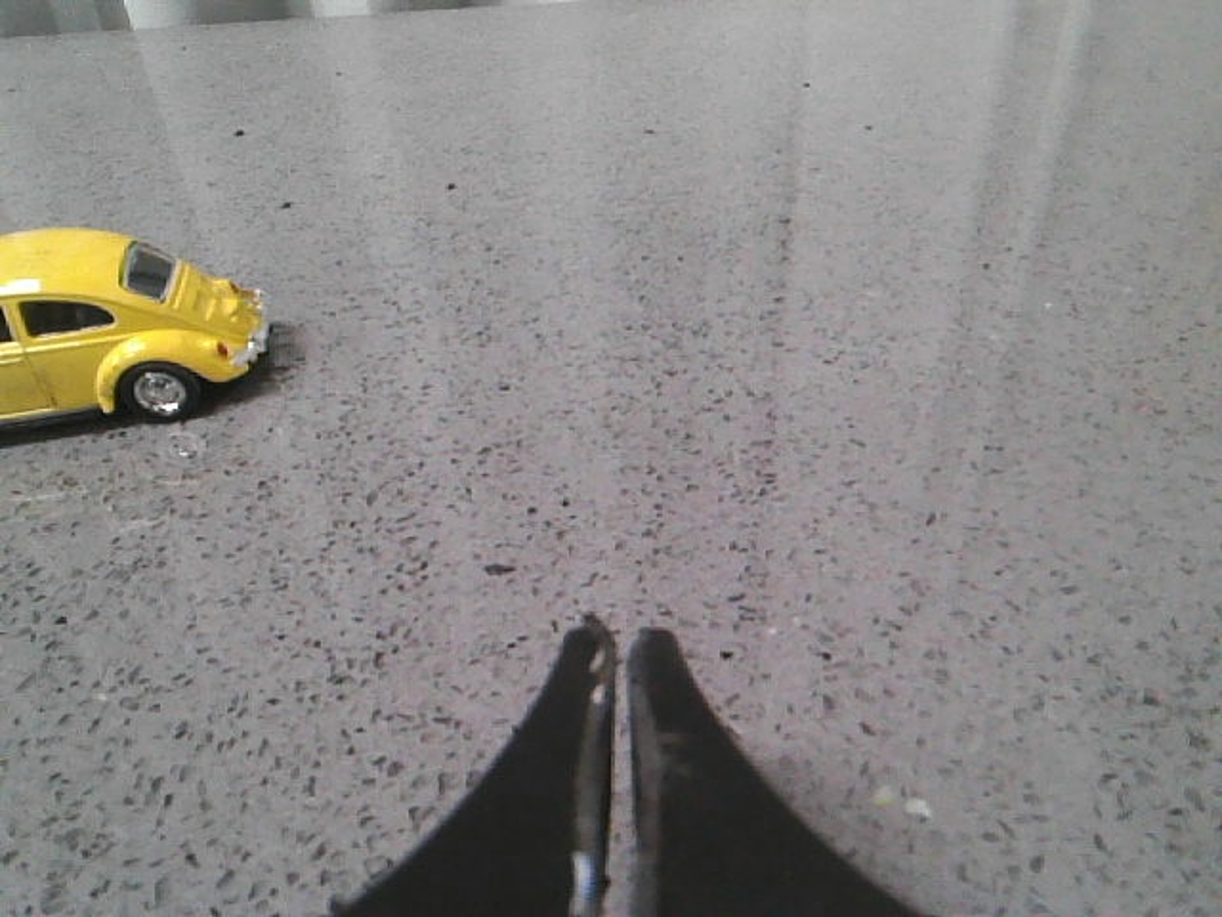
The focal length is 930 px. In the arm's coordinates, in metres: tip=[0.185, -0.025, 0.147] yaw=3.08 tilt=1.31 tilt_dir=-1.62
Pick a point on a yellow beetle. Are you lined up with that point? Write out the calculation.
Yellow beetle: pixel (111, 323)
Going straight down, the gripper lands at: (638, 829)
Gap right in the picture: about -0.119 m
Gap up in the picture: about 0.126 m
Picture right, in the arm's axes = (cos(yaw), sin(yaw)) = (cos(3.08), sin(3.08)) = (-0.998, 0.062)
Picture up, in the arm's axes = (-sin(yaw), cos(yaw)) = (-0.062, -0.998)
Move = gap right * picture right + gap up * picture up = -0.119 * (-0.998, 0.062) + 0.126 * (-0.062, -0.998) = (0.111, -0.133) m
Goal = tip + move = (0.185, -0.025) + (0.111, -0.133) = (0.296, -0.158) m
Length of the move = sqrt(0.111^2 + (-0.133)^2) = 0.173 m
Lined up (within 0.02 m)? 0.173 >= 0.02, so no
